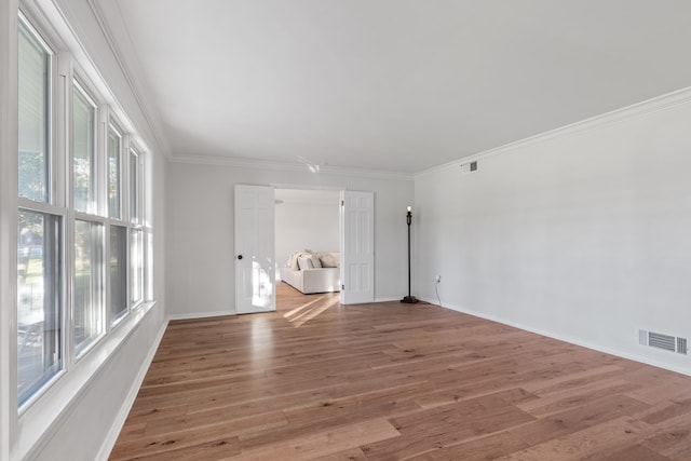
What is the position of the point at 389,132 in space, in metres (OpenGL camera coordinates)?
(0.52, 1.18, -4.03)

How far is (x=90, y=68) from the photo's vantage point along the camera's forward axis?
177 cm

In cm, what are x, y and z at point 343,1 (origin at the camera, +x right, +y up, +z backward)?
(-1, 123, -181)

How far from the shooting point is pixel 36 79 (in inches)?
54.8

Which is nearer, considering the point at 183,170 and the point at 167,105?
the point at 167,105

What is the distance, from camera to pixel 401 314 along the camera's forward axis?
529 cm

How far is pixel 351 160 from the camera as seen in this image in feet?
17.9

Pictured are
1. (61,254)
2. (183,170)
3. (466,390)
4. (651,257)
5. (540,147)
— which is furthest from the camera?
(183,170)

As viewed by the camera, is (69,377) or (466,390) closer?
(69,377)

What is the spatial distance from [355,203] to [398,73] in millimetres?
3582

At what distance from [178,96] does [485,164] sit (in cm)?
410

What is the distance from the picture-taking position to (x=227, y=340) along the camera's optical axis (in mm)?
3969

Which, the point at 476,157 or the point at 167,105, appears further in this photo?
the point at 476,157

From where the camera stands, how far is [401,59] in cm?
241

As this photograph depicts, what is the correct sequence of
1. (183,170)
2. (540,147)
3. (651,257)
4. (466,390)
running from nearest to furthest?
(466,390) → (651,257) → (540,147) → (183,170)

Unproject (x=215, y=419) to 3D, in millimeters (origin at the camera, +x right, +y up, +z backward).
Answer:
(-872, -1266, -2256)

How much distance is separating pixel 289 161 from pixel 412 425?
14.1 ft

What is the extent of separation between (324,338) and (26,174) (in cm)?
332

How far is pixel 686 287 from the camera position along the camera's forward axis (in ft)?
9.75

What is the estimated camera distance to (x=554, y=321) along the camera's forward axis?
4039mm

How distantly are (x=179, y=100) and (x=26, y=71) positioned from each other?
1915 millimetres

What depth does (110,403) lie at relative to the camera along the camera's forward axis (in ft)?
6.63

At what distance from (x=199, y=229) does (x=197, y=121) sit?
6.57 feet
